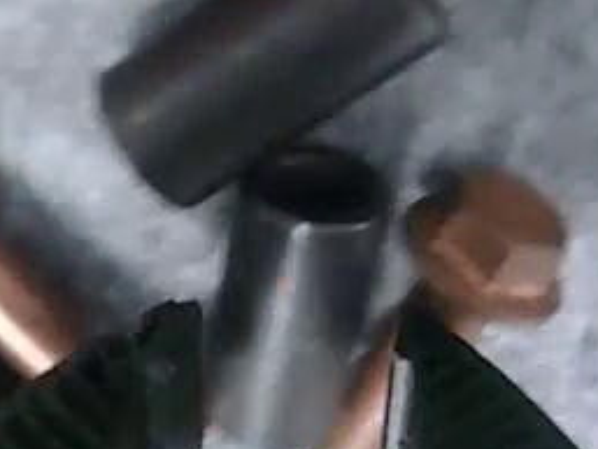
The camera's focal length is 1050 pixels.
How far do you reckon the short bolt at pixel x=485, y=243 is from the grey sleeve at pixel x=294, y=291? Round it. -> Straight line: 2 centimeters.
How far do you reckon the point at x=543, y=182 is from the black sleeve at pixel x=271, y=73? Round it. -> Straight line: 4 centimeters.
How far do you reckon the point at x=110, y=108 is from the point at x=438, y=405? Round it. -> Straight line: 5 centimeters.
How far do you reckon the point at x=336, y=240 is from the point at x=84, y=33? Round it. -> Straight line: 4 centimeters.
